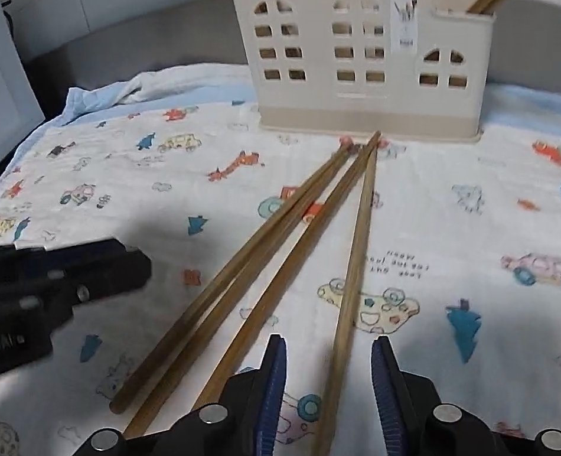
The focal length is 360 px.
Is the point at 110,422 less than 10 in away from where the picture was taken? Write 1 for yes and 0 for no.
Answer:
1
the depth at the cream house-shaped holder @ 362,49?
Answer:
about 9.2 in
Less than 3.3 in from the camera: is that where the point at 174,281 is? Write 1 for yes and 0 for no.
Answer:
0
